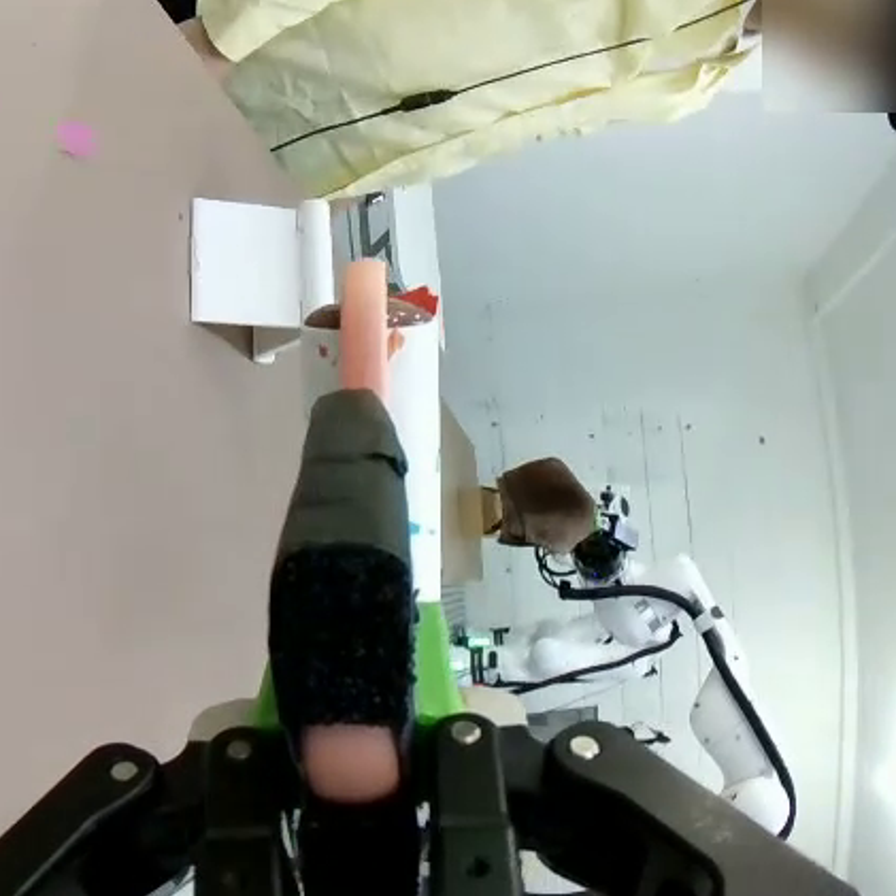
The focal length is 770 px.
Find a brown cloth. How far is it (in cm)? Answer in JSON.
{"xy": [548, 505], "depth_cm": 103.2}
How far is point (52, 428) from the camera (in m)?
0.381
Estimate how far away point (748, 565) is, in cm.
374.5
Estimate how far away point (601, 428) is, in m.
4.110
